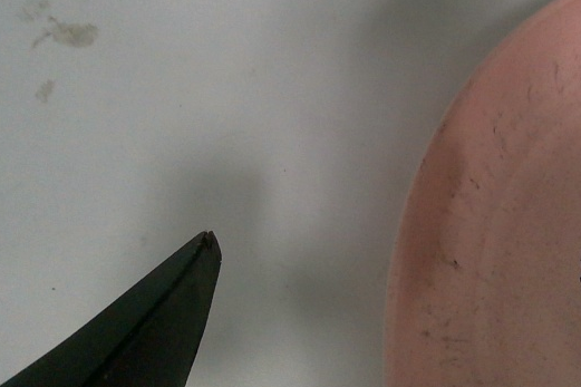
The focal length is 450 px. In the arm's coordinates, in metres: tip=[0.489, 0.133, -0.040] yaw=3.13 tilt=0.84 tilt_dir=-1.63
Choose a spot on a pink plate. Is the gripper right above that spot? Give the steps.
Pink plate: at (572, 136)
Spot straight below the gripper: (369, 249)
Offset right in the image: about 0.065 m
Offset up in the image: about 0.037 m
Image right, in the arm's axes = (cos(yaw), sin(yaw)) = (cos(3.13), sin(3.13)) = (-1.000, 0.012)
Image up, in the arm's axes = (-sin(yaw), cos(yaw)) = (-0.012, -1.000)
Move = offset right * image right + offset up * image up = 0.065 * (-1.000, 0.012) + 0.037 * (-0.012, -1.000) = (-0.065, -0.036) m
New position = tip + move = (0.489, 0.133) + (-0.065, -0.036) = (0.424, 0.097) m
Distance to move = sqrt((-0.065)^2 + (-0.036)^2) = 0.074 m
Lined up (within 0.02 m)? 0.074 >= 0.02, so no
